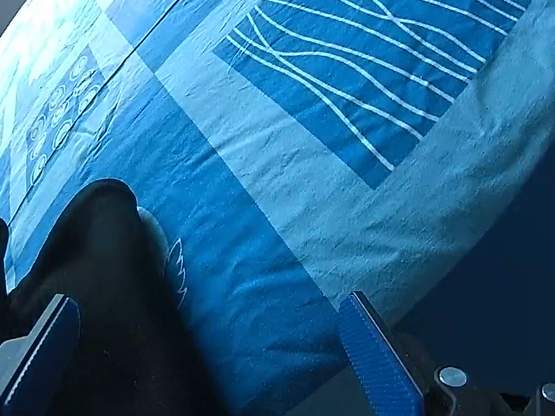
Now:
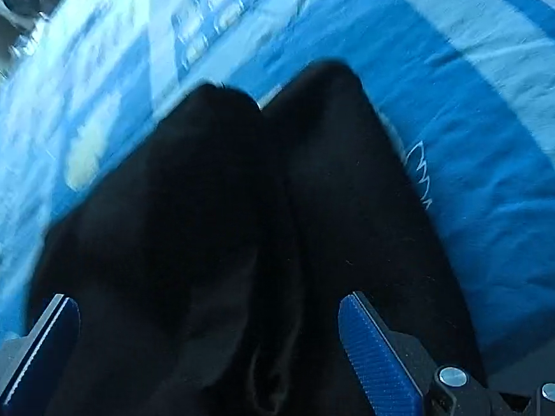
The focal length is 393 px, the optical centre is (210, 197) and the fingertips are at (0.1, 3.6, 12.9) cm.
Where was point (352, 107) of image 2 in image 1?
[113, 223]
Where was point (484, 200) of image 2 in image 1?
[226, 282]
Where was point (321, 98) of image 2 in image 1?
[86, 220]
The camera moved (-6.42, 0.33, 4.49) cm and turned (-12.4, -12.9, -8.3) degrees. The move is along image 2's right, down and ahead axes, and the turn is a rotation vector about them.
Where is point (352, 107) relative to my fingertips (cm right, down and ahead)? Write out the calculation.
Match in image 1: (113, 223)
Lens distortion: small
Without the rotation = (113, 223) rotated by (12.4, 12.9, 8.3) degrees = (206, 130)
Shift in x = 206 - 352 = -146 px
Pixels from centre = 206 - 210 = -4 px
Depth = (focal length * move right - pixels from centre * move ahead) / shift = (393 * (-6.42) - (-4) * 4.49) / (-146) = (-2523.06 - (-17.96)) / (-146) = -2505.1 / (-146) = 17.2 cm
Right of the camera: about 6.6 cm
Down from the camera: about -4.2 cm
From the fingertips = (right, down, depth) - fingertips = (6.6, -4.2, 17.2) - (0.1, 3.6, 12.9) = (6.5, -7.8, 4.3) cm
If I closed now, would that point be between the fingertips? no
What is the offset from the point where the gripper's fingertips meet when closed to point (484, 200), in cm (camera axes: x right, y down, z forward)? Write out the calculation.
Match in image 1: (226, 282)
Lens distortion: too large to triangulate
Depth by eye: about 12.6 cm
Right of the camera: about 10.7 cm
Down from the camera: about 0.1 cm
From the fingertips = (right, down, depth) - fingertips = (10.7, 0.1, 12.6) - (0.1, 3.6, 12.9) = (10.6, -3.5, -0.3) cm
If I closed now, would that point be between the fingertips? no
